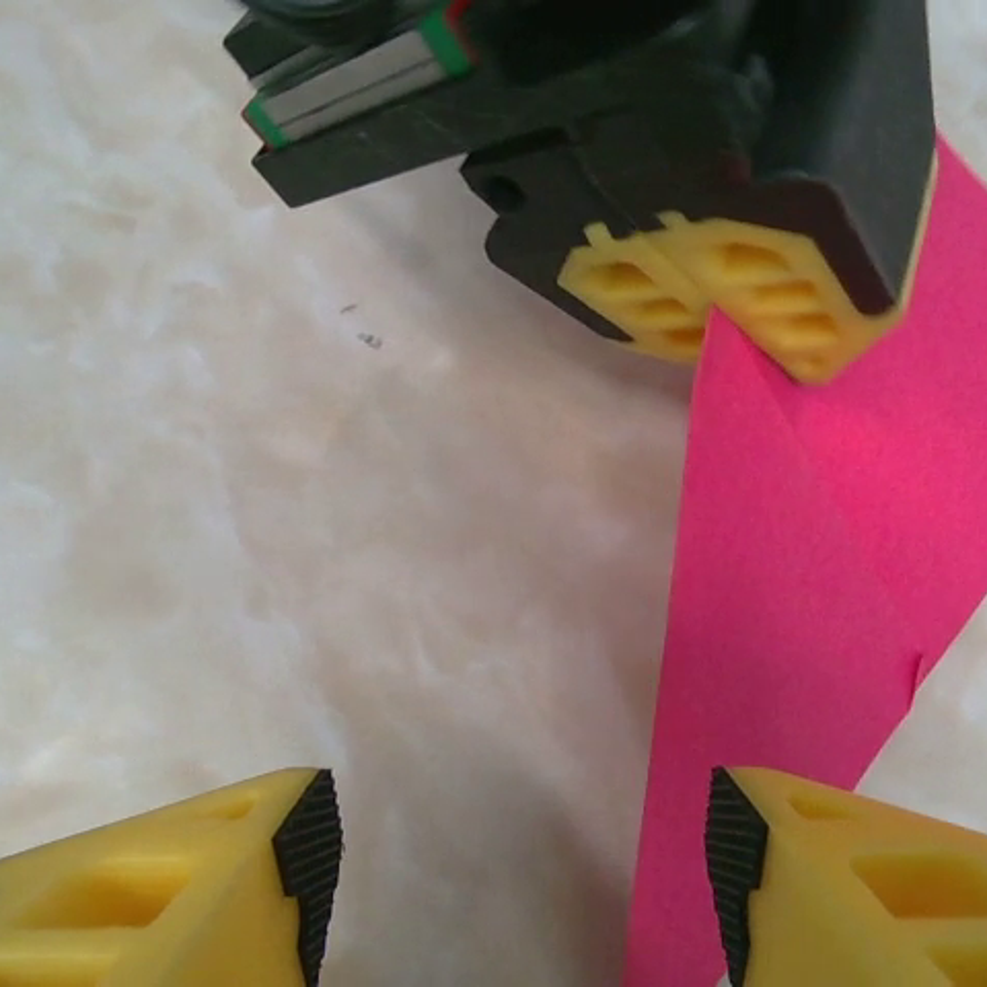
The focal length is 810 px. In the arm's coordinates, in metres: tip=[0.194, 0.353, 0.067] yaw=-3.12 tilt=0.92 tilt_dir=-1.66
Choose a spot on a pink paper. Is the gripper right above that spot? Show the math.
Pink paper: pixel (856, 513)
Going straight down, the gripper lands at: (476, 842)
Offset right in the image ~ 0.075 m
Offset up in the image ~ 0.061 m
Image right, in the arm's axes = (cos(yaw), sin(yaw)) = (cos(-3.12), sin(-3.12)) = (-1.000, -0.022)
Image up, in the arm's axes = (-sin(yaw), cos(yaw)) = (0.022, -1.000)
Move = offset right * image right + offset up * image up = 0.075 * (-1.000, -0.022) + 0.061 * (0.022, -1.000) = (-0.074, -0.063) m
Goal = tip + move = (0.194, 0.353) + (-0.074, -0.063) = (0.120, 0.290) m
Length of the move = sqrt((-0.074)**2 + (-0.063)**2) = 0.097 m
Lined up (within 0.02 m)? 0.097 >= 0.02, so no
